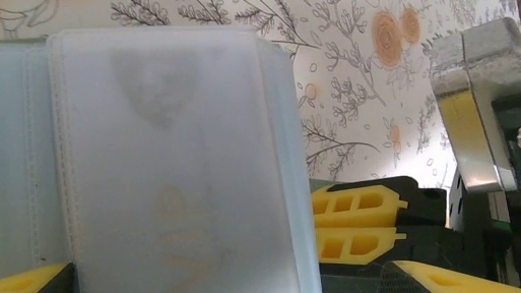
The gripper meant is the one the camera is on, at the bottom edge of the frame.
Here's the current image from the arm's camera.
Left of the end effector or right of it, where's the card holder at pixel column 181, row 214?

Left

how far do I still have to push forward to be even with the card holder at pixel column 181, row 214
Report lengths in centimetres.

1.2 cm

